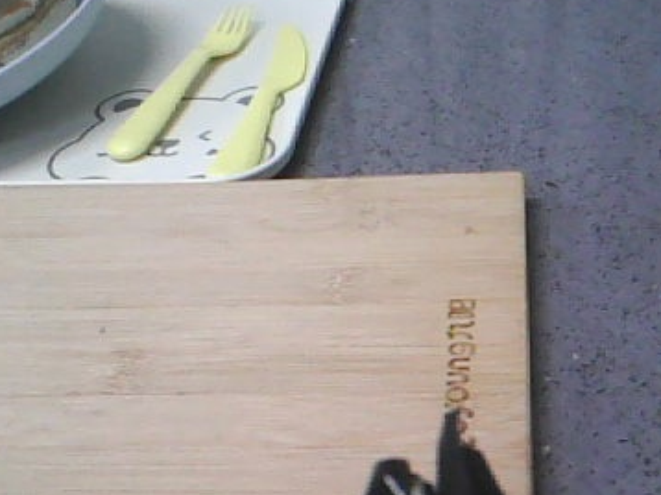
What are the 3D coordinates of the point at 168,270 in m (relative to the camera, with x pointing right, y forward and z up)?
(-0.064, 0.371, -0.009)

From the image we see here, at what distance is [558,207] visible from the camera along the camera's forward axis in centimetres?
39.5

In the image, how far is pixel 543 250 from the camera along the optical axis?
14.71 inches

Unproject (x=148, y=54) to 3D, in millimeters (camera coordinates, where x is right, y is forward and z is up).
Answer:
(-108, 562, 115)

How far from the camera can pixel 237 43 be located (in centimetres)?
54.5

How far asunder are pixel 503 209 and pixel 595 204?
51mm

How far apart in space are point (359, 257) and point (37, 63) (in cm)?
22.2

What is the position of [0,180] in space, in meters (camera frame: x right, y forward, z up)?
(-0.161, 0.469, 0.033)

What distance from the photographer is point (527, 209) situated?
39.7 cm

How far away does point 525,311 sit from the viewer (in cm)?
32.3

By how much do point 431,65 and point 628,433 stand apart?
279 mm

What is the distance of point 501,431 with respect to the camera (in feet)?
0.924

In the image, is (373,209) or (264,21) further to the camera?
(264,21)

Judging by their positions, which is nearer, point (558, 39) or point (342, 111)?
point (342, 111)

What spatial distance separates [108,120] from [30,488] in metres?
0.254

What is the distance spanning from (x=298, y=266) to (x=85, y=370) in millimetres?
87

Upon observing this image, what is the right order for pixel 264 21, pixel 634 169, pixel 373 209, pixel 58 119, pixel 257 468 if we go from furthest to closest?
pixel 264 21 > pixel 58 119 > pixel 634 169 > pixel 373 209 > pixel 257 468

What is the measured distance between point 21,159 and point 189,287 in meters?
0.168

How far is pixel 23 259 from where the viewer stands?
39.1 cm

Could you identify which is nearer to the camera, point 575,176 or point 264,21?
point 575,176

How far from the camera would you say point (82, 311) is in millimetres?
359

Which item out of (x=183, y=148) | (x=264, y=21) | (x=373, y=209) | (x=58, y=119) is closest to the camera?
(x=373, y=209)

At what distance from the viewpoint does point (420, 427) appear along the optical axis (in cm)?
28.8
